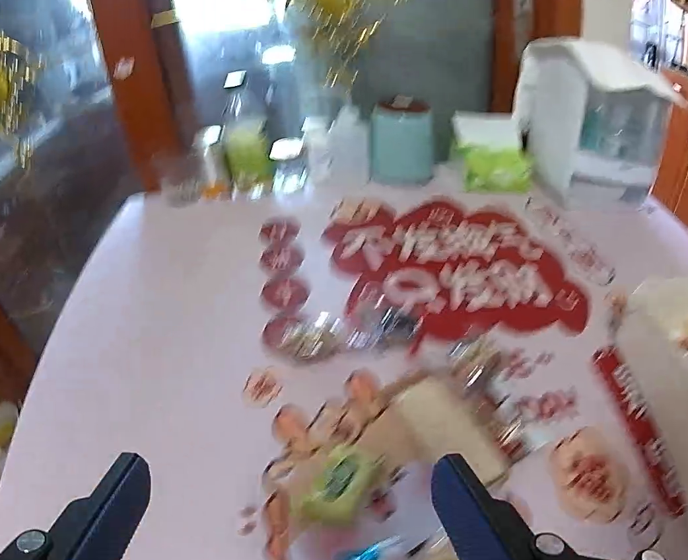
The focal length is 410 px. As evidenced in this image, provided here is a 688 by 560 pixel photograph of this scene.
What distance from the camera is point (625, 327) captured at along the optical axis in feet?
1.22

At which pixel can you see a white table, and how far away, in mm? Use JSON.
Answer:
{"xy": [170, 313], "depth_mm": 437}

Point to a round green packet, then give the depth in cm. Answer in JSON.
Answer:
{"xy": [339, 479], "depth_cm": 27.3}

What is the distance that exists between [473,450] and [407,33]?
0.66m

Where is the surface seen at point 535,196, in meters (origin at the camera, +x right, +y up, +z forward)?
(0.345, 0.159, 0.665)

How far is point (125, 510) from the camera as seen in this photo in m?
0.08

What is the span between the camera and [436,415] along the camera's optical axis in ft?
1.04

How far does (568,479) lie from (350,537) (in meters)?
0.20

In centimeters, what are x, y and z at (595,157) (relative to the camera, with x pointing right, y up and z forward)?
(42.0, 22.0, 56.2)

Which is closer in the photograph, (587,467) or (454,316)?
(587,467)

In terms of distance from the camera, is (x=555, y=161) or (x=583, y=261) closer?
(x=583, y=261)

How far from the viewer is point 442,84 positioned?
2.266 ft

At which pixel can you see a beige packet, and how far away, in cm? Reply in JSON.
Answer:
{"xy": [447, 426], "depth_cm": 31.0}

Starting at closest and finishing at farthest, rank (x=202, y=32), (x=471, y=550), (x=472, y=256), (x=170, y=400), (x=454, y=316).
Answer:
(x=471, y=550) < (x=170, y=400) < (x=454, y=316) < (x=472, y=256) < (x=202, y=32)

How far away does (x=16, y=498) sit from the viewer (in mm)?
246

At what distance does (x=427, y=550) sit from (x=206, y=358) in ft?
0.90

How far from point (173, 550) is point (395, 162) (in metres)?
0.61

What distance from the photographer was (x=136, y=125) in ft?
1.99

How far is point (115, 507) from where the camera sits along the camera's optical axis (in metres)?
0.07

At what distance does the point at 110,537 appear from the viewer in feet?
0.22
